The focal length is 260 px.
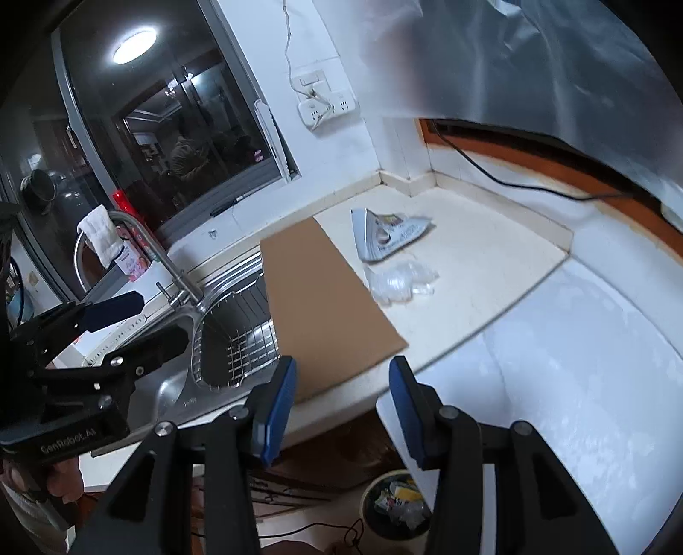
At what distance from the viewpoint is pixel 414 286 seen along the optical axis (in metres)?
0.36

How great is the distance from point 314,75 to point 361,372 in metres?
0.67

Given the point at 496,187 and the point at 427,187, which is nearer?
the point at 496,187

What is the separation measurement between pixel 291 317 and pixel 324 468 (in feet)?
1.12

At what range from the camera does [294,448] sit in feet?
1.18

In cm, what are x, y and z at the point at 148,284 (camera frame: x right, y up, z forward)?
(-60.4, 2.7, 65.2)

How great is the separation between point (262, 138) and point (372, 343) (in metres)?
0.68

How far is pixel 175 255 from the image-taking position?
2.079 feet

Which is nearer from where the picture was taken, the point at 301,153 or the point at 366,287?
the point at 366,287

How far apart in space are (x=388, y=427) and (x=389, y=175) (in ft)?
2.02

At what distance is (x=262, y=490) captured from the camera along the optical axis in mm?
435

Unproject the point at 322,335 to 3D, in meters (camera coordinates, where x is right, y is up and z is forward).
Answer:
(-0.029, -0.061, 0.371)

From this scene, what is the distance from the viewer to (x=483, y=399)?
236mm

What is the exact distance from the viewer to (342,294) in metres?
0.42

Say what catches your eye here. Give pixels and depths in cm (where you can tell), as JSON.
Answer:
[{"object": "brown cardboard sheet", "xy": [320, 299], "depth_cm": 43.0}, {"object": "crumpled clear plastic film", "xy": [401, 280]}, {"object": "round bin", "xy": [397, 506], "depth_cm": 59.6}, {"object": "folded grey-white wrapper", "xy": [386, 237], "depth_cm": 48.5}]

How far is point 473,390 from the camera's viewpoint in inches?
9.74

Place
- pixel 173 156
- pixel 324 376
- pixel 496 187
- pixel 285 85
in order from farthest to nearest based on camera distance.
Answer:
pixel 173 156 → pixel 285 85 → pixel 496 187 → pixel 324 376

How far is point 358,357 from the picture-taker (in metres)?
0.32
